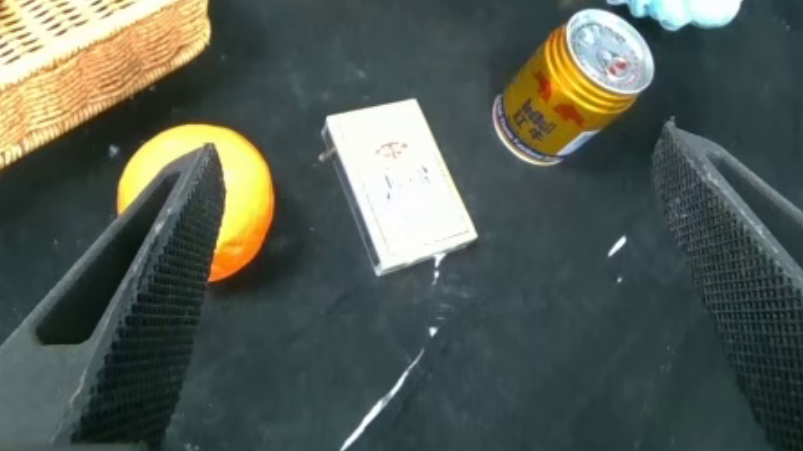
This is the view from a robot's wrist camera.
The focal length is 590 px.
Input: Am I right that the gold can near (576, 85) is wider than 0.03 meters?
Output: Yes
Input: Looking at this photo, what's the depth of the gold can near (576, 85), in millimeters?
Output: ~339 millimeters
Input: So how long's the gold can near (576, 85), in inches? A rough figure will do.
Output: ~4 inches
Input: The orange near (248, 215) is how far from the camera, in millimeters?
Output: ~263 millimeters
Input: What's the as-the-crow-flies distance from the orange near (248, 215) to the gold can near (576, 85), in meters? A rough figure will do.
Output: ~0.20 meters
